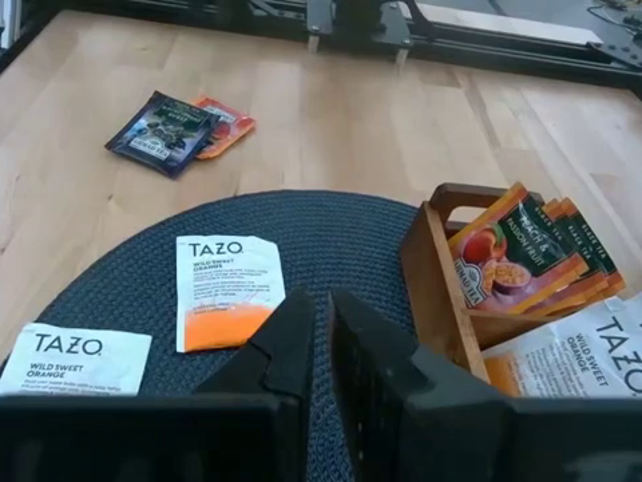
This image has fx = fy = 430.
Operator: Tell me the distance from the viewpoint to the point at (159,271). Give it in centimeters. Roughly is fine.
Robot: 26 cm
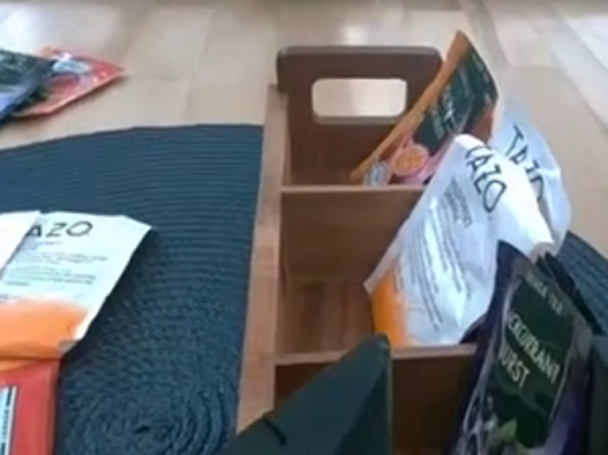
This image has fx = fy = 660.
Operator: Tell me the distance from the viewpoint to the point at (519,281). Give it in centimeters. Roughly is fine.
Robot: 14 cm
